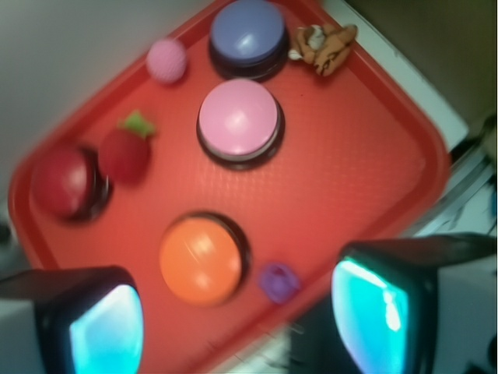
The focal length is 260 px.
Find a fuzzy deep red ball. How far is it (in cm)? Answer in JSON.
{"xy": [125, 156], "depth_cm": 24.0}
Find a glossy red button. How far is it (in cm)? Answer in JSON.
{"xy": [60, 181], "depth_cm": 24.8}
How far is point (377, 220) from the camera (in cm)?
23.8
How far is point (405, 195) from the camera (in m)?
0.237
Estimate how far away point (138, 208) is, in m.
0.268
